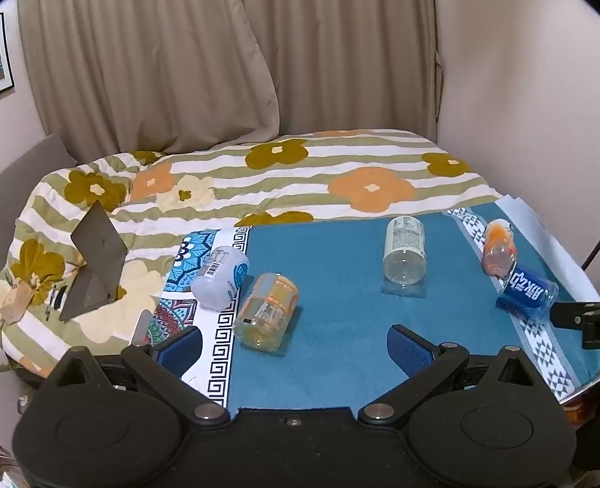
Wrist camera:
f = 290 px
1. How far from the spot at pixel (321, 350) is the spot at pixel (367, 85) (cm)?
145.8 cm
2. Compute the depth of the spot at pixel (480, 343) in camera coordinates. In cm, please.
30.2 cm
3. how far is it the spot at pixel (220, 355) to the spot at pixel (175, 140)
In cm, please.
149.3 cm
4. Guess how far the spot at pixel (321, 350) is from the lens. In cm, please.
32.7 cm
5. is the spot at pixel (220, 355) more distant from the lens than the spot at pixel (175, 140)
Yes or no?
no
